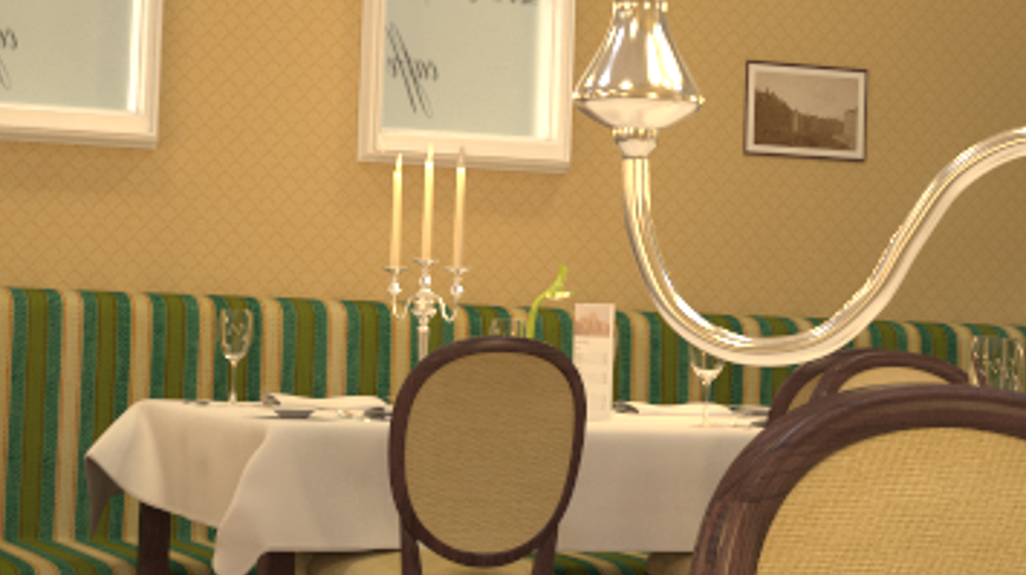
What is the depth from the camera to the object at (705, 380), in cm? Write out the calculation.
Edge pixels: (691, 344), (700, 423)
Real span across the line of sight: about 18.2 cm
Span in the image = sqrt((700 - 691)^2 + (423 - 344)^2) = 80 px
Focal length: about 2560 px
Distance from the camera = focal length * real span / span in the image = 2560 * 18.2 / 80 = 582.4 cm
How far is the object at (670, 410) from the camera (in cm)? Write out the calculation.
Edge pixels: (613, 411), (743, 414)
Real span across the line of sight: about 33.7 cm
Span in the image = sqrt((743 - 613)^2 + (414 - 411)^2) = 130 px
Distance from the camera = focal length * real span / span in the image = 2560 * 33.7 / 130 = 663.6 cm
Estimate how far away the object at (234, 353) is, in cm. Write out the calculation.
Edge pixels: (236, 306), (229, 403)
Real span across the line of sight: about 23.3 cm
Span in the image = sqrt((236 - 229)^2 + (403 - 306)^2) = 97 px
Distance from the camera = focal length * real span / span in the image = 2560 * 23.3 / 97 = 614.9 cm
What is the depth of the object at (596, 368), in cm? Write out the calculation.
Edge pixels: (593, 302), (592, 420)
Real span across the line of sight: about 28.2 cm
Span in the image = sqrt((593 - 592)^2 + (420 - 302)^2) = 118 px
Distance from the camera = focal length * real span / span in the image = 2560 * 28.2 / 118 = 611.8 cm
